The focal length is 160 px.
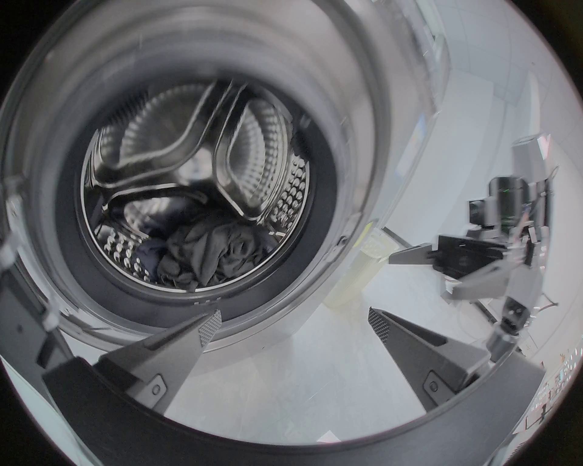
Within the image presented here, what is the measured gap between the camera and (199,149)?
0.919 feet

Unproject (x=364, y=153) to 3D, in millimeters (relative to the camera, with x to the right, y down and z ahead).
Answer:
(82, -88, 155)

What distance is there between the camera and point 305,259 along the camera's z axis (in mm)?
252

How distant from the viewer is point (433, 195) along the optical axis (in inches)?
63.76

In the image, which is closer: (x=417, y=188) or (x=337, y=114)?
(x=337, y=114)

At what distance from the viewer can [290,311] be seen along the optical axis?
313 mm

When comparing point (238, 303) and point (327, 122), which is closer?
point (327, 122)

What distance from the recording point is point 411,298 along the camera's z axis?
3.239 ft

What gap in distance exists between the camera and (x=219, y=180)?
34.7cm

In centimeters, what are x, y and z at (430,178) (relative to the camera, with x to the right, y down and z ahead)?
(185.3, -72.1, 159.9)

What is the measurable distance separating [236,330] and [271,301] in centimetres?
9.2

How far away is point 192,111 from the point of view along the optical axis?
231 mm

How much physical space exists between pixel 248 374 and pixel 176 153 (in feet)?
2.02

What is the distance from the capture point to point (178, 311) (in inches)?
7.57

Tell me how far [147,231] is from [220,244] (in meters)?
0.27

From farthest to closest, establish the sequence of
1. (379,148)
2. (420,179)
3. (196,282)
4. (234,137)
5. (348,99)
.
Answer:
1. (420,179)
2. (234,137)
3. (196,282)
4. (379,148)
5. (348,99)
